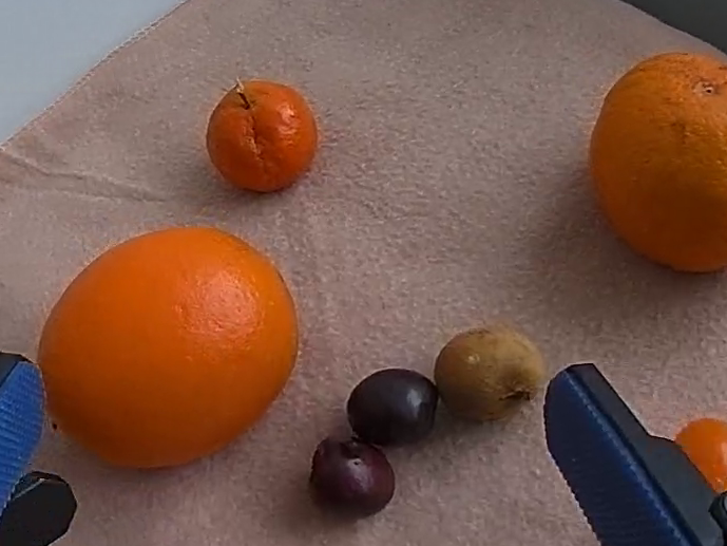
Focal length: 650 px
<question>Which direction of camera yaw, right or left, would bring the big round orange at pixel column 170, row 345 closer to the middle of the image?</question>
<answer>Left</answer>
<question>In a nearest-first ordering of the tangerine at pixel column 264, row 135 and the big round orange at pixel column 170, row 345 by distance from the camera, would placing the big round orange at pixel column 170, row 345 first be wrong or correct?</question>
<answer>Correct</answer>
